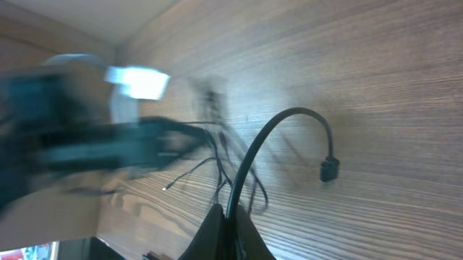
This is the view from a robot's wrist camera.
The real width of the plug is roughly 1.0 inches.
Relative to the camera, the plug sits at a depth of 13.8 inches.
